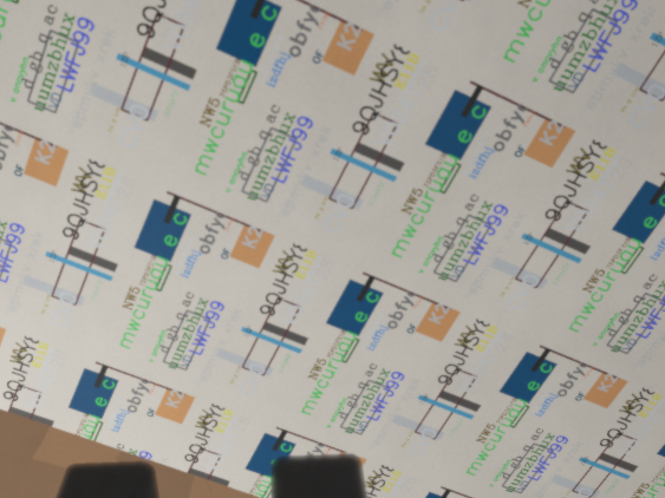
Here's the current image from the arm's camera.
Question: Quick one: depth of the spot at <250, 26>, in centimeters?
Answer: 15.8 cm

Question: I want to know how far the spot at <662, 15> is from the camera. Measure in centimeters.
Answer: 16.5 cm

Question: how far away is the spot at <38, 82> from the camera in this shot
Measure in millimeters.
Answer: 159 mm

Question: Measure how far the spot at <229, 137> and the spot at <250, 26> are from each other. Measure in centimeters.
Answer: 2.5 cm

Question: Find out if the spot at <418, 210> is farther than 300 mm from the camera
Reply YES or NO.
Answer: NO

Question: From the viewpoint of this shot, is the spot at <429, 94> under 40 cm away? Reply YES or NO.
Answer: YES

